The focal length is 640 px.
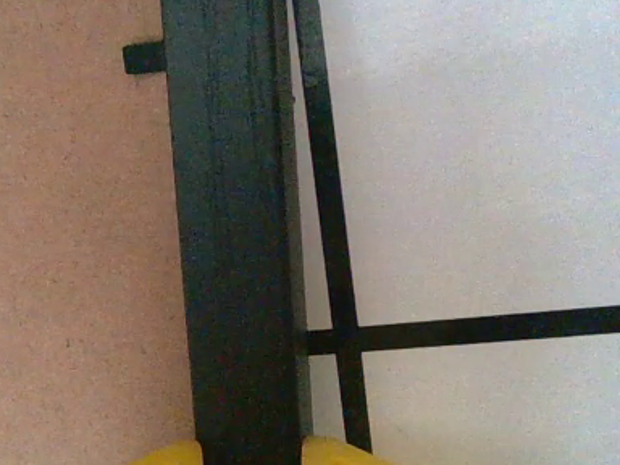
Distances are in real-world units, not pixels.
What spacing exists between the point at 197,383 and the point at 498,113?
0.187 feet

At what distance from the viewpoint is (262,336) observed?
8.5 centimetres

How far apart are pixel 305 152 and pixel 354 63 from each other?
0.015 metres

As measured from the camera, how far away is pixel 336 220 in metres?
0.098

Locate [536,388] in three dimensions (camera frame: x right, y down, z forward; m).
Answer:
(0.033, 0.023, 0.098)

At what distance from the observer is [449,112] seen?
9.5cm

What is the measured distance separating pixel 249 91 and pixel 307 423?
0.048 metres

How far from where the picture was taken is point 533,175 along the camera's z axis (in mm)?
95

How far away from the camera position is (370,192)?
0.097 metres

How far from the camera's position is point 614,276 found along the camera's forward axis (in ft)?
0.313

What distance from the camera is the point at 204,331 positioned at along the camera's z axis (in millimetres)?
86

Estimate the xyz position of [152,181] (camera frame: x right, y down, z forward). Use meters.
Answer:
(-0.025, -0.008, 0.100)

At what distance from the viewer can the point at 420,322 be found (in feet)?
0.323

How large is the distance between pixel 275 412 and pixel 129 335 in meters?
0.031

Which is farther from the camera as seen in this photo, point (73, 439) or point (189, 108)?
point (73, 439)

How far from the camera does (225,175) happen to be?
8.4cm

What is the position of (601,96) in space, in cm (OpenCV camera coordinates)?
(4.0, -1.9, 9.3)

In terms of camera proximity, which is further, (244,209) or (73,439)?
(73,439)

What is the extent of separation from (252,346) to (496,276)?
3.8 centimetres
